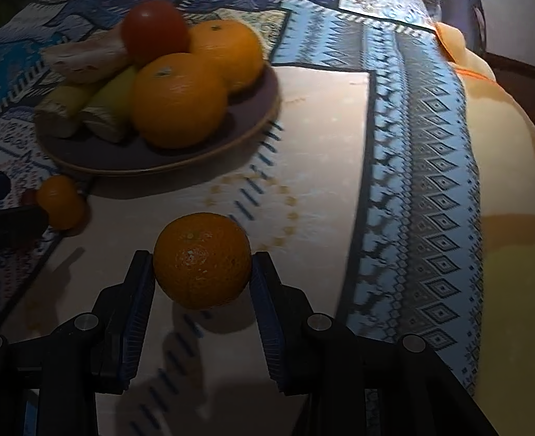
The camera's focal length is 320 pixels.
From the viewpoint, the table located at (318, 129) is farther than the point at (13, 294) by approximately 7.0 cm.
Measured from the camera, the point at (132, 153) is 19.5 cm away.
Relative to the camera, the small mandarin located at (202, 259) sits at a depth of 10.5 cm.
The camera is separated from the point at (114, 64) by 19.0 cm.
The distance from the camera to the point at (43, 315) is 13.9 cm.
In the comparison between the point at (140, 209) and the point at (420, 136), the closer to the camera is the point at (140, 209).
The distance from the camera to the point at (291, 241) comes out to 17.4 cm.
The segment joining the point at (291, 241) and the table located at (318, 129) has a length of 8.5 cm.
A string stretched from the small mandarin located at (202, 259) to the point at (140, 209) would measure 9.3 cm.
